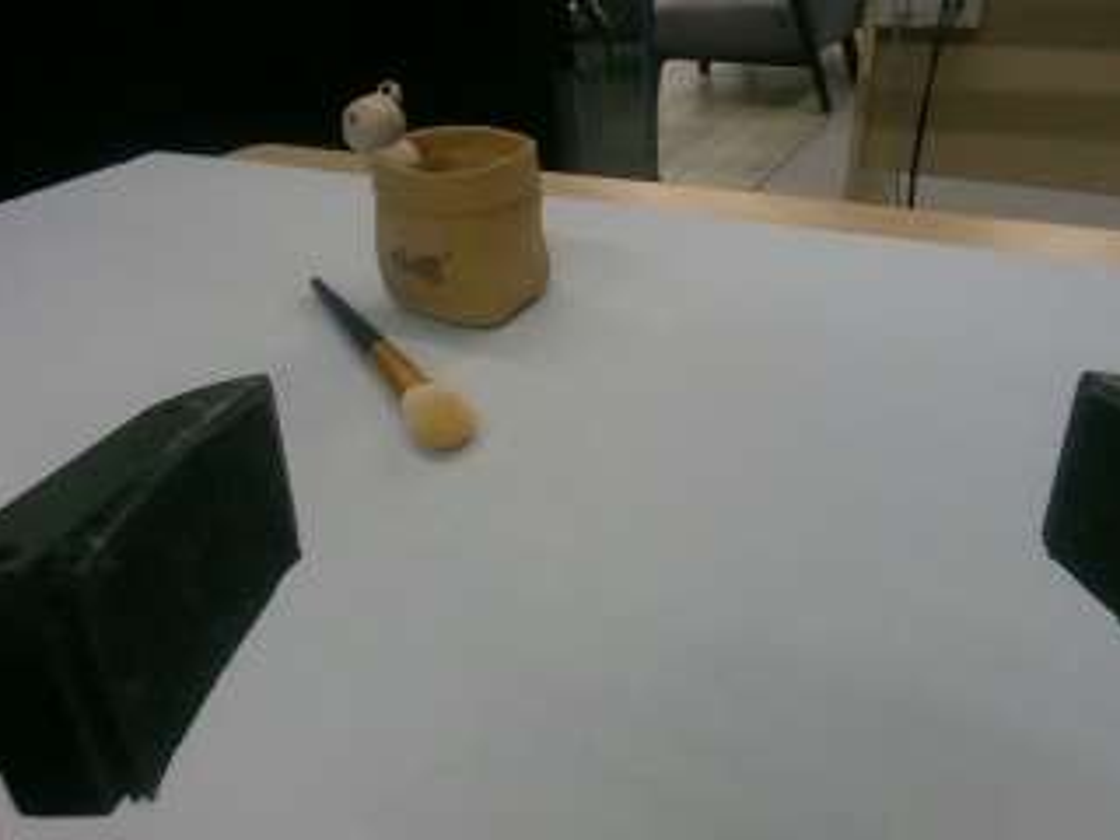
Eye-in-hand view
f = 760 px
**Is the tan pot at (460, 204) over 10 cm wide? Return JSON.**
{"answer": false}

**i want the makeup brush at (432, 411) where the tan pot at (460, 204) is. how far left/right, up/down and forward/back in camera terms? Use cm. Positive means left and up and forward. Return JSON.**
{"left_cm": -0.2, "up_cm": 9.0, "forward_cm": 4.3}

